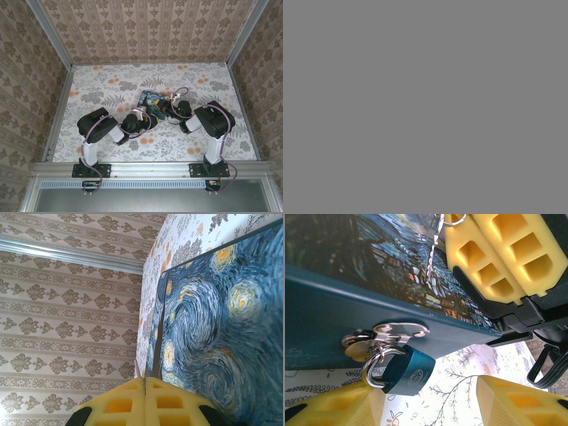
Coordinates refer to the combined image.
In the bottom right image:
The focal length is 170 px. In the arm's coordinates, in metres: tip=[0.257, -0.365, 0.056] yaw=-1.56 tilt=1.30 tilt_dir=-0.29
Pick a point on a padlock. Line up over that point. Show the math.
Padlock: at (409, 373)
Spot straight below the gripper: (387, 398)
Gap right in the picture ≈ -0.020 m, ignoring height (the point only appears right of the landing spot because of the viewpoint)
Gap up in the picture ≈ -0.003 m
Picture right, in the arm's axes = (cos(yaw), sin(yaw)) = (cos(-1.56), sin(-1.56)) = (0.011, -1.000)
Picture up, in the arm's axes = (-sin(yaw), cos(yaw)) = (1.000, 0.011)
Move = gap right × picture right + gap up × picture up = -0.020 × (0.011, -1.000) + (-0.003) × (1.000, 0.011) = (-0.003, 0.020) m
New position = tip + move = (0.257, -0.365) + (-0.003, 0.020) = (0.254, -0.345) m
Length of the move = √((-0.003)² + 0.020²) = 0.02022 m
Already lined up (within 0.02 m)? 0.02022 ≥ 0.02, so no
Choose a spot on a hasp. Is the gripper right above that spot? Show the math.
Hasp: at (398, 330)
Spot straight below the gripper: (387, 398)
Gap right in the picture ≈ -0.041 m, ignoring height (the point only appears right of the landing spot because of the viewpoint)
Gap up in the picture ≈ 0.001 m
Picture right, in the arm's axes = (cos(yaw), sin(yaw)) = (cos(-1.56), sin(-1.56)) = (0.011, -1.000)
Picture up, in the arm's axes = (-sin(yaw), cos(yaw)) = (1.000, 0.011)
Move = gap right × picture right + gap up × picture up = -0.041 × (0.011, -1.000) + 0.001 × (1.000, 0.011) = (0.001, 0.041) m
New position = tip + move = (0.257, -0.365) + (0.001, 0.041) = (0.258, -0.324) m
Length of the move = √(0.001² + 0.041²) = 0.041 m
Lined up (within 0.02 m)? 0.041 ≥ 0.02, so no
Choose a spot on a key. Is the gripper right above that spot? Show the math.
Key: at (431, 256)
Spot straight below the gripper: (387, 398)
Gap right in the picture ≈ -0.043 m, ignoring height (the point only appears right of the landing spot because of the viewpoint)
Gap up in the picture ≈ 0.029 m
Picture right, in the arm's axes = (cos(yaw), sin(yaw)) = (cos(-1.56), sin(-1.56)) = (0.011, -1.000)
Picture up, in the arm's axes = (-sin(yaw), cos(yaw)) = (1.000, 0.011)
Move = gap right × picture right + gap up × picture up = -0.043 × (0.011, -1.000) + 0.029 × (1.000, 0.011) = (0.029, 0.043) m
New position = tip + move = (0.257, -0.365) + (0.029, 0.043) = (0.286, -0.322) m
Length of the move = √(0.029² + 0.043²) = 0.052 m
Lined up (within 0.02 m)? 0.052 ≥ 0.02, so no
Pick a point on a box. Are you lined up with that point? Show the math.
Box: at (352, 311)
Spot straight below the gripper: (387, 398)
Gap right in the picture ≈ -0.059 m
Gap up in the picture ≈ -0.003 m
Picture right, in the arm's axes = (cos(yaw), sin(yaw)) = (cos(-1.56), sin(-1.56)) = (0.011, -1.000)
Picture up, in the arm's axes = (-sin(yaw), cos(yaw)) = (1.000, 0.011)
Move = gap right × picture right + gap up × picture up = -0.059 × (0.011, -1.000) + (-0.003) × (1.000, 0.011) = (-0.004, 0.059) m
New position = tip + move = (0.257, -0.365) + (-0.004, 0.059) = (0.253, -0.306) m
Length of the move = √((-0.004)² + 0.059²) = 0.059 m
Lined up (within 0.02 m)? 0.059 ≥ 0.02, so no
